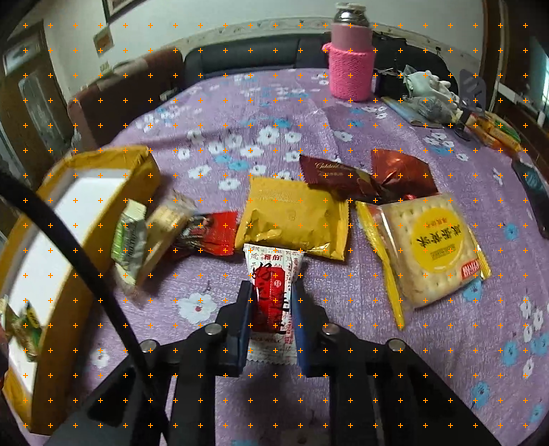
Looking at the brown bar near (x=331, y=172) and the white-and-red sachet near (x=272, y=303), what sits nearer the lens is the white-and-red sachet.
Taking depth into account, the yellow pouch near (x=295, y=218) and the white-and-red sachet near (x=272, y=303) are 53 mm apart.
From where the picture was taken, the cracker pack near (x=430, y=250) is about 110 mm away.
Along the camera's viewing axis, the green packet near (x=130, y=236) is 122 mm out.
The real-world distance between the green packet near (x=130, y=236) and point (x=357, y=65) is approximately 370 mm.
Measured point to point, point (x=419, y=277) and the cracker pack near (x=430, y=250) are 19 mm apart.
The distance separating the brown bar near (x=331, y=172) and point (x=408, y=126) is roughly 178 mm.
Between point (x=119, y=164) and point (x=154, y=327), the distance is 206 mm.
